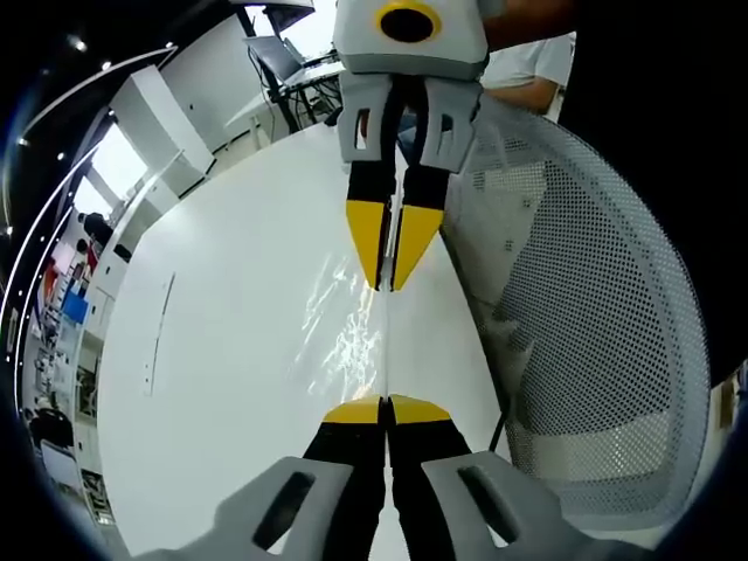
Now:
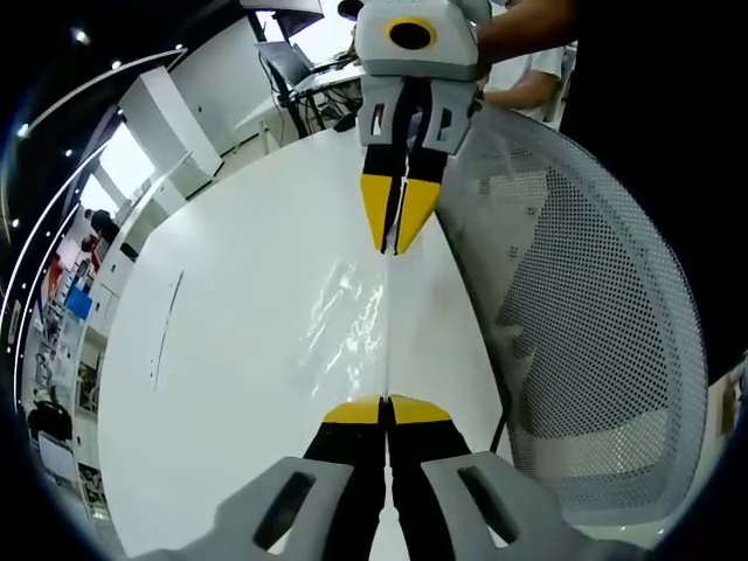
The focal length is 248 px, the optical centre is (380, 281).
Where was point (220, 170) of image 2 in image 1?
[212, 167]
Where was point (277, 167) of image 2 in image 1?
[269, 163]
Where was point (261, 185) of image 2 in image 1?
[252, 181]
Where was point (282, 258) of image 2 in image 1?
[275, 255]
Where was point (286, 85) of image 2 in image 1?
[276, 80]
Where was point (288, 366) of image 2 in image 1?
[284, 363]
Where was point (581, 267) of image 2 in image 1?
[576, 258]
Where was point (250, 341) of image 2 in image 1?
[246, 340]
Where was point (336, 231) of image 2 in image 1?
[328, 226]
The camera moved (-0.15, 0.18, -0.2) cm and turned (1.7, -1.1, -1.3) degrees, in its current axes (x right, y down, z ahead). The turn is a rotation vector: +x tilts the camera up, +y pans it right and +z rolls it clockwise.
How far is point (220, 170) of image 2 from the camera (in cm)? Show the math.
Same point in image 1: (212, 167)
Lens distortion: too large to triangulate
Depth ≈ 331.2 cm
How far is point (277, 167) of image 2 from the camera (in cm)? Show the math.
Same point in image 1: (269, 163)
Lens distortion: too large to triangulate
Depth ≈ 59.6 cm
